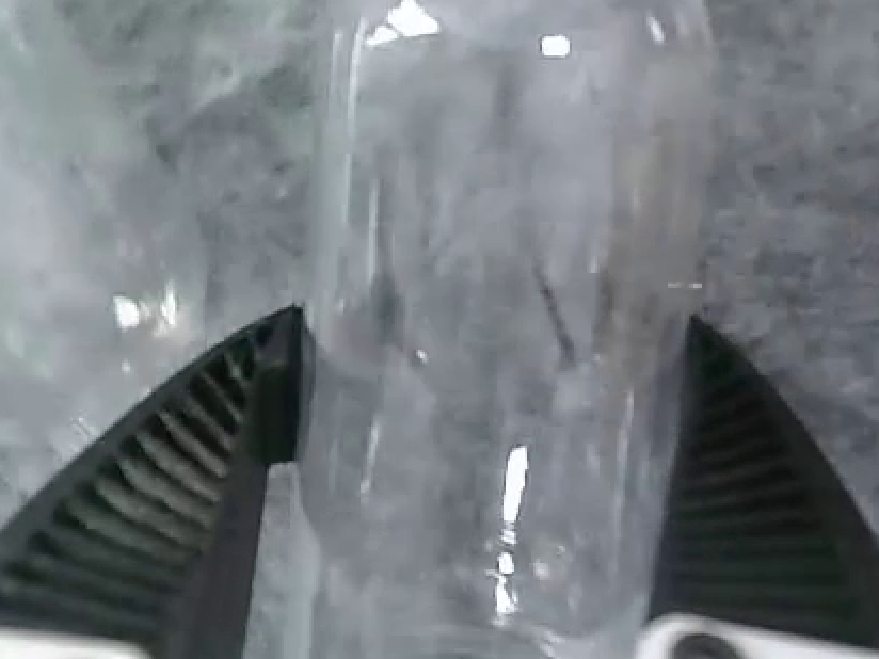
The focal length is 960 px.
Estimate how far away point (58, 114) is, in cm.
14.8
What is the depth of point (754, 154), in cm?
12.0
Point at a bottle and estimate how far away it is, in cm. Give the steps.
Position in the image: (453, 101)
Edge pixels: (316, 208), (699, 236)
Apparent size = √((699 − 316)² + (236 − 208)²) = 384 px
True size ≈ 5.1 cm
Depth = focal length × true size ÷ apparent size = 960 × 5.1 ÷ 384 = 12.8 cm
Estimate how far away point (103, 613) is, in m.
0.081
